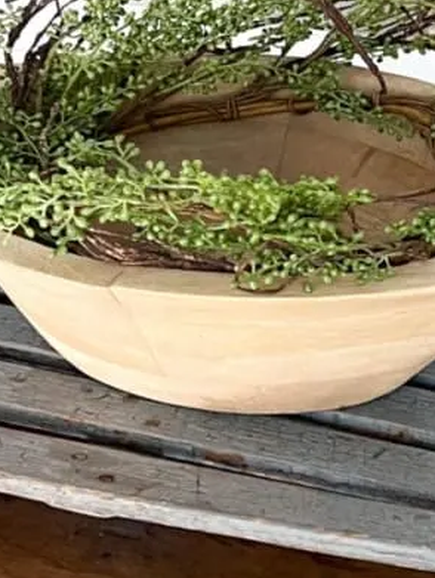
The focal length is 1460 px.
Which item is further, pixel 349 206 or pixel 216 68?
pixel 216 68

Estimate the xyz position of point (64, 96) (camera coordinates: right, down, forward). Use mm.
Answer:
(-94, -118, 896)

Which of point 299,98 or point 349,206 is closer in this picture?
point 349,206

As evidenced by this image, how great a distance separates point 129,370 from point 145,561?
0.43ft

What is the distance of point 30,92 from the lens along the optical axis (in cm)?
90

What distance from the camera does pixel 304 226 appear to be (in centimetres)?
75

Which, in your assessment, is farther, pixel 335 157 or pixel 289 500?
pixel 335 157

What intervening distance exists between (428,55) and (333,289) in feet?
2.21

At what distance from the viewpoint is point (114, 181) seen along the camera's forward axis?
0.76 meters

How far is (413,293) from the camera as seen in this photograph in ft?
2.39

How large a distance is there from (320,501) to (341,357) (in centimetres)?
8

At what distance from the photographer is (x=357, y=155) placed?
3.07 ft

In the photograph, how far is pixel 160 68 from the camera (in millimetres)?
946

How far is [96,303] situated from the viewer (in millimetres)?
773

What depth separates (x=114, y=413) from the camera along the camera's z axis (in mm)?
863

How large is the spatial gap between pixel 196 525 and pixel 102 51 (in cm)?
31

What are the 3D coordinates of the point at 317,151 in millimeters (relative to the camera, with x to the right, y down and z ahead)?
(65, -89, 947)

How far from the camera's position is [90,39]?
92 centimetres

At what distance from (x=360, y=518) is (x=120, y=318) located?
0.16 m

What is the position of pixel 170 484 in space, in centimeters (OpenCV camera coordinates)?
(-3, 11, 81)

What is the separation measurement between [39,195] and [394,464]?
0.25 metres
